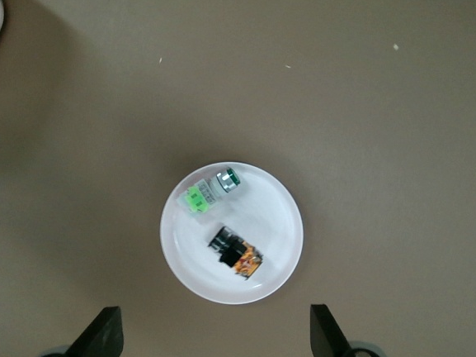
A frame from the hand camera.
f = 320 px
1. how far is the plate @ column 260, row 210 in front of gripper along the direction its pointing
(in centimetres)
25.5
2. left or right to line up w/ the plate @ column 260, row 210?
right
